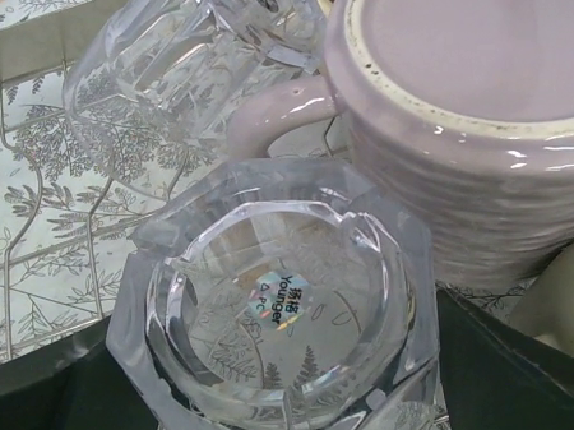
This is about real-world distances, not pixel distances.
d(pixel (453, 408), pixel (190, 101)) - 5.4 in.
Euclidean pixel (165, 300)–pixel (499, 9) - 4.4 in.
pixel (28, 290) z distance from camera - 10.7 in.
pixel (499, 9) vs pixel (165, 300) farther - Pixel (499, 9).
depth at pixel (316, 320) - 4.0 in.
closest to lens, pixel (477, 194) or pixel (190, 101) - Pixel (477, 194).
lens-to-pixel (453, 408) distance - 4.0 in.
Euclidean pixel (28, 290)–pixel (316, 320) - 8.8 in.
